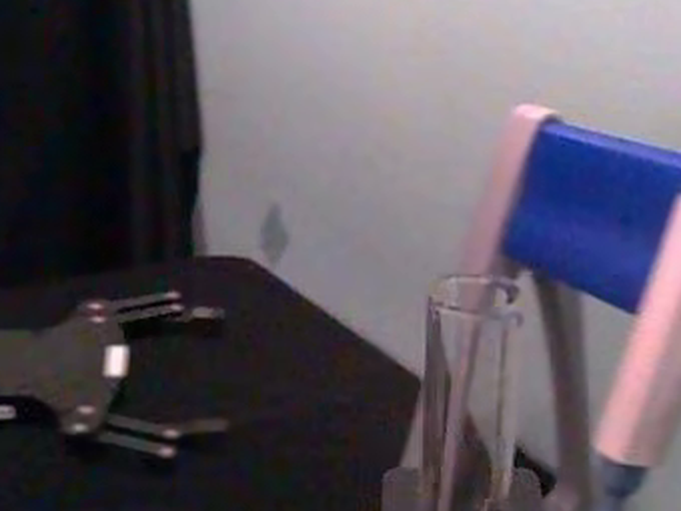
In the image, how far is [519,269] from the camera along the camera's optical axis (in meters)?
0.39

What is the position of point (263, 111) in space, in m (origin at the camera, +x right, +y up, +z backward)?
(-0.081, 0.156, -0.863)

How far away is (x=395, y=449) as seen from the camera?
1.907 feet

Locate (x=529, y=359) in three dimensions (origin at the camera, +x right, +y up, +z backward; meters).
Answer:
(0.139, -0.076, -0.566)

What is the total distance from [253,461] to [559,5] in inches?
14.67

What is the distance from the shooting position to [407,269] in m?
0.68

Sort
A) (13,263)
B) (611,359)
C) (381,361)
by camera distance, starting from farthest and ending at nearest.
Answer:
(13,263), (381,361), (611,359)

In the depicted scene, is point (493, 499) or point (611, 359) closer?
point (493, 499)

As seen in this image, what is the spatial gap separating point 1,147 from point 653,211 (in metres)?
0.82

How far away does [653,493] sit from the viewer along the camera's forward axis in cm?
47.8

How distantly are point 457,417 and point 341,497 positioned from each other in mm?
419

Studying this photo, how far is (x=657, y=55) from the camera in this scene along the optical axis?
0.43 meters

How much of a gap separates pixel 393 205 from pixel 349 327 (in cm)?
15.3

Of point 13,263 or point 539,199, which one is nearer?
point 539,199

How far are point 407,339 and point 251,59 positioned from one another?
0.37m

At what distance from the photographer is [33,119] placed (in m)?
0.95

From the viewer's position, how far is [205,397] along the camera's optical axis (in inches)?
25.59

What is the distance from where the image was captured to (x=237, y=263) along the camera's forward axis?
0.94 meters

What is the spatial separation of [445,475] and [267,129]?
2.473 ft

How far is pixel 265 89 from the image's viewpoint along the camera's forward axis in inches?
33.42

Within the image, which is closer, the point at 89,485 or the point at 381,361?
the point at 89,485

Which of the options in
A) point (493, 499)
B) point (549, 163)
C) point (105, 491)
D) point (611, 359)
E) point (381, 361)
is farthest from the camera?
point (381, 361)

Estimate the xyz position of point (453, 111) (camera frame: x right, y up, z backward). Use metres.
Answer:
(0.087, 0.110, -0.594)
